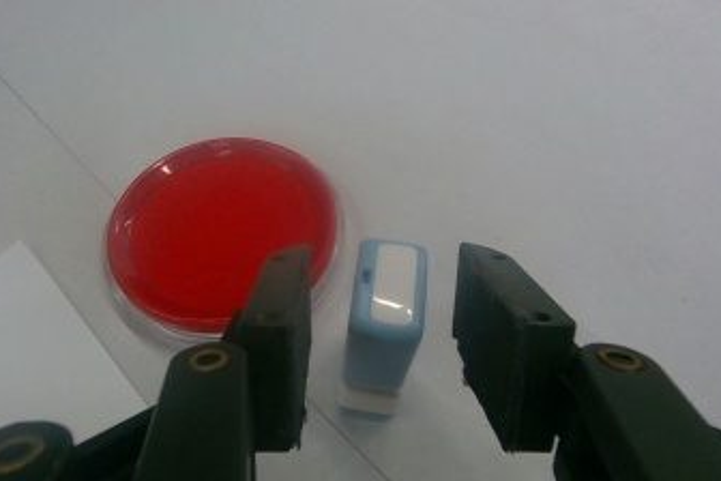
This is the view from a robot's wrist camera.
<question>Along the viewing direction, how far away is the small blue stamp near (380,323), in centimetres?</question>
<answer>About 8.9 centimetres.</answer>
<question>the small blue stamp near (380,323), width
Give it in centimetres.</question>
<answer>About 1.4 centimetres.</answer>
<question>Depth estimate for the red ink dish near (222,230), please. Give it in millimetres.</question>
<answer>About 155 millimetres.</answer>
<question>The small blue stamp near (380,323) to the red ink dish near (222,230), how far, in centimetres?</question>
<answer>About 8.4 centimetres.</answer>
